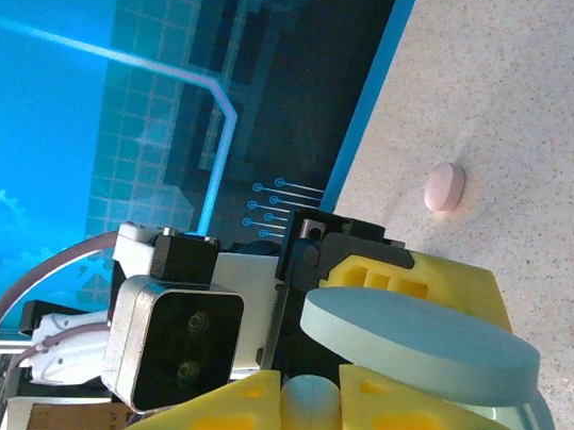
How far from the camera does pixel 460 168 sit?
49.6 cm

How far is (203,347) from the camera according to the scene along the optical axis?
0.156m

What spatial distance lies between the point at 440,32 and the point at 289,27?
0.787 feet

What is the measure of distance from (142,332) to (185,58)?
1.968ft

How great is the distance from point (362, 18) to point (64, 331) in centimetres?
64.1

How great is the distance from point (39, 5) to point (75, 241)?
359 millimetres

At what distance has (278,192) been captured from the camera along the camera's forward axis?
2.647ft

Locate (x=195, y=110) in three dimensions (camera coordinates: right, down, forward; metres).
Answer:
(-0.149, -0.171, 0.698)

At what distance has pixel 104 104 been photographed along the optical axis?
0.654m

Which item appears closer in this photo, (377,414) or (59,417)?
(377,414)

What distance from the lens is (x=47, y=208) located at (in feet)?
2.274

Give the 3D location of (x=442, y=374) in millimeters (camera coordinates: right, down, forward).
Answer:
(31, 32, 80)

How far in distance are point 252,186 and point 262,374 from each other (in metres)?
0.709

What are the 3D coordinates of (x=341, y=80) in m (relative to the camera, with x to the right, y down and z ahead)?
(0.097, -0.239, 0.748)

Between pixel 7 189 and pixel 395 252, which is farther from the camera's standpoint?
pixel 7 189

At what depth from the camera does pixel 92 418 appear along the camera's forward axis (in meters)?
1.929

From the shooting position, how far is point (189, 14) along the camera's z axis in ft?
2.087

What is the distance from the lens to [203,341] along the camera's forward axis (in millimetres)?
155

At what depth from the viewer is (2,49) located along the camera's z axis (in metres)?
0.588

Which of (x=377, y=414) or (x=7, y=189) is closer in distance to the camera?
(x=377, y=414)

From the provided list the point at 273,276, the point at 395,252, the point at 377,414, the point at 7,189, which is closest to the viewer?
the point at 377,414

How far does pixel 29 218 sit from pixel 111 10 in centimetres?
35.2

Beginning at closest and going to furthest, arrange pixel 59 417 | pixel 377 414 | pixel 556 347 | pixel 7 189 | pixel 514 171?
pixel 377 414
pixel 556 347
pixel 514 171
pixel 7 189
pixel 59 417
